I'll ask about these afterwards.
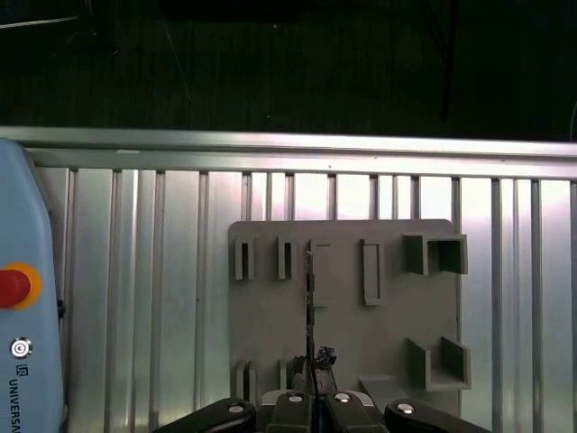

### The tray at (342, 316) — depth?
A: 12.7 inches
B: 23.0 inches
A: 12.7 inches

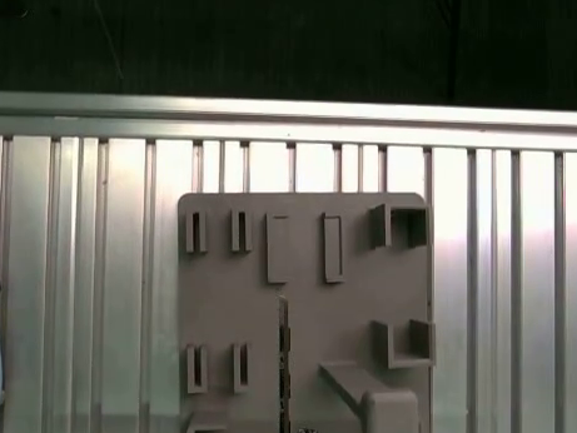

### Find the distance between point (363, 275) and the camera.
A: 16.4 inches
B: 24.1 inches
A: 16.4 inches

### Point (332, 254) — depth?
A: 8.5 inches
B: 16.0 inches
B: 16.0 inches

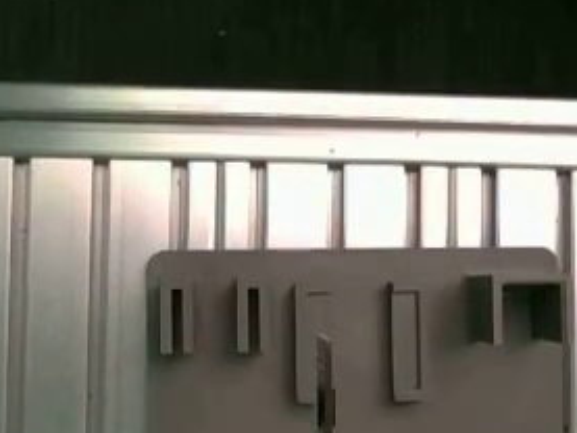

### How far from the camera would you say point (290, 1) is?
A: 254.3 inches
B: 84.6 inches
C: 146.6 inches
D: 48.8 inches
D: 48.8 inches

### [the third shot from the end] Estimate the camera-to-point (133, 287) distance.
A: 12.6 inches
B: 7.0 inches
A: 12.6 inches

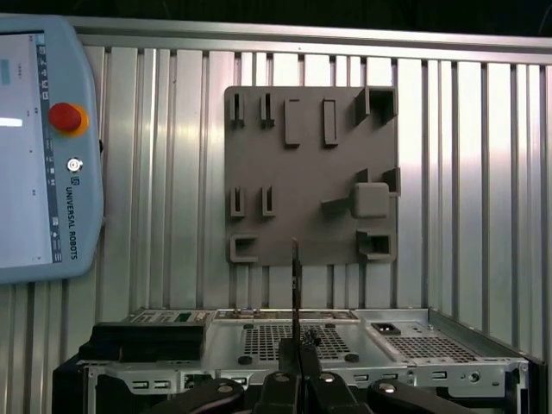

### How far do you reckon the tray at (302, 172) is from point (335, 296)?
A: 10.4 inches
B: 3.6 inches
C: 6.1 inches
C: 6.1 inches

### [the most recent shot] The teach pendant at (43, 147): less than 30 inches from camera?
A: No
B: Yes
B: Yes

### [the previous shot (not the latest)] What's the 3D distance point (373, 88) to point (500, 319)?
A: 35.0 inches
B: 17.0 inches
A: 35.0 inches

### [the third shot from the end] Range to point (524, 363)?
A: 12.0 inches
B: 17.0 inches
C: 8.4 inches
B: 17.0 inches

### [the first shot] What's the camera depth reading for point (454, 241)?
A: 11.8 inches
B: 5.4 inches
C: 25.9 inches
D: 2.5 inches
A: 11.8 inches

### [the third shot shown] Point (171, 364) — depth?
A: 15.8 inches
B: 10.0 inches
A: 15.8 inches

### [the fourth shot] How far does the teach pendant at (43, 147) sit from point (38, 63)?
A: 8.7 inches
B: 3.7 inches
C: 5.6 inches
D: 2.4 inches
B: 3.7 inches

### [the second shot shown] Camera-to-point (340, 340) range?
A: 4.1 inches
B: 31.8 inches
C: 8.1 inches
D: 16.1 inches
D: 16.1 inches

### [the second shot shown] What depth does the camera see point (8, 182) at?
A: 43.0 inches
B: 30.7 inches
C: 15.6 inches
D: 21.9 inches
C: 15.6 inches

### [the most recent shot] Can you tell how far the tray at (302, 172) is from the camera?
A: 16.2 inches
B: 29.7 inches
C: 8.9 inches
A: 16.2 inches

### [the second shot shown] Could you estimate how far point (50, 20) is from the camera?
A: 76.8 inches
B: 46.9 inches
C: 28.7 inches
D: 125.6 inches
B: 46.9 inches

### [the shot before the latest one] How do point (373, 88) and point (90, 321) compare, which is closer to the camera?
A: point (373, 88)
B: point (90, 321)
B: point (90, 321)

